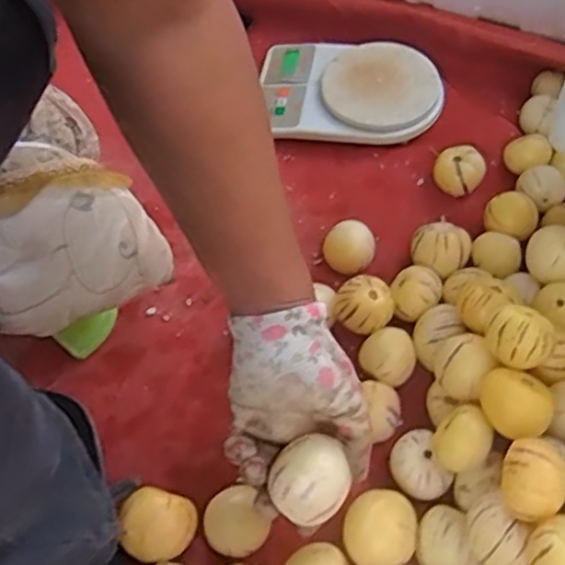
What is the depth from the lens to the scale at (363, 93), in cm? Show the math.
Edge pixels: (263, 95), (444, 91)
Actual size parallel to the image plane ≈ 21.1 cm
Apparent size = √((444 - 263)² + (95 - 91)²) = 181 px
Focal length ≈ 670 px
Distance from the camera = focal length × actual size / apparent size = 670 × 21.1 / 181 = 78.1 cm
